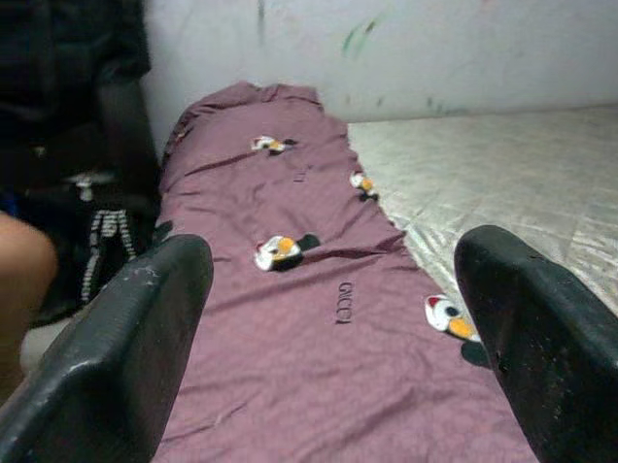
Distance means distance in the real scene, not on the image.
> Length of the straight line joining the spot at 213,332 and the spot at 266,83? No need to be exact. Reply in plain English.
A straight line from the spot at 213,332 to the spot at 266,83 would be 38 inches long.
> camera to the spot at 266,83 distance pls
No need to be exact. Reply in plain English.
In this image, the depth of the spot at 266,83 is roughly 51 inches.
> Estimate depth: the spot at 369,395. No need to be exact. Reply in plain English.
Seen from the camera, the spot at 369,395 lies at a depth of 18 inches.
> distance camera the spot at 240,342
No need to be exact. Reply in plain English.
The camera sees the spot at 240,342 at a depth of 22 inches.
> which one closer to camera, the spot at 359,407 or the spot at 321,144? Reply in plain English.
Of the spot at 359,407 and the spot at 321,144, the camera is closer to the spot at 359,407.
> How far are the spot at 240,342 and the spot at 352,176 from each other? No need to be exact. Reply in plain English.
The vector from the spot at 240,342 to the spot at 352,176 has a length of 21 inches.
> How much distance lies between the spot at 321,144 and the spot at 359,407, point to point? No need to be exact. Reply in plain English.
A straight line from the spot at 321,144 to the spot at 359,407 would be 31 inches long.
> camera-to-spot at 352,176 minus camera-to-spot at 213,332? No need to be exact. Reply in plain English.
Compared with the spot at 213,332, the spot at 352,176 is farther from the lens by 15 inches.
